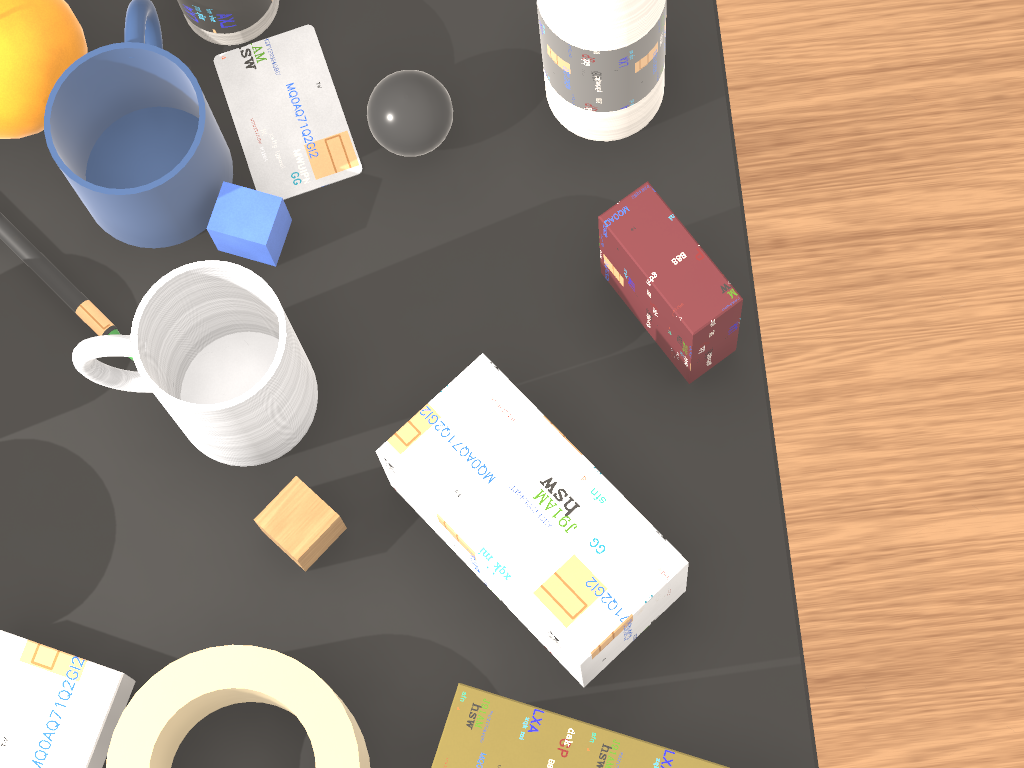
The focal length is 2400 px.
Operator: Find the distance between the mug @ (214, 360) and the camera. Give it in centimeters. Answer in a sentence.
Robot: The distance from the camera to the mug @ (214, 360) is 117.7 centimeters.
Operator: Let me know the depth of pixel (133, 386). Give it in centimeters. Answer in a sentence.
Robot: The distance from the camera to pixel (133, 386) is 114.9 centimeters.
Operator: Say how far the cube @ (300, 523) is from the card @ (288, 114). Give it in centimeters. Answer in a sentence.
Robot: The distance from the cube @ (300, 523) to the card @ (288, 114) is 21.9 centimeters.
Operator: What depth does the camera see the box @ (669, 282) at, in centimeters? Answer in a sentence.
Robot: In camera coordinates, the box @ (669, 282) has a depth of 109.0 centimeters.
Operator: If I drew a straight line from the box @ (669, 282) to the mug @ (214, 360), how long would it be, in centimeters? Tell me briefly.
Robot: Straight-line distance, the box @ (669, 282) to the mug @ (214, 360): 23.7 centimeters.
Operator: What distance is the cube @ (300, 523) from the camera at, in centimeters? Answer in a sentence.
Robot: Judging by eye, the cube @ (300, 523) is 112.8 centimeters from the camera.
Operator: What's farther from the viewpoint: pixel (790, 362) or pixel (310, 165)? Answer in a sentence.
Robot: Between pixel (790, 362) and pixel (310, 165), the object deeper in the scene is pixel (790, 362).
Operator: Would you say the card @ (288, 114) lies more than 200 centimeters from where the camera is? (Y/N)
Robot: N
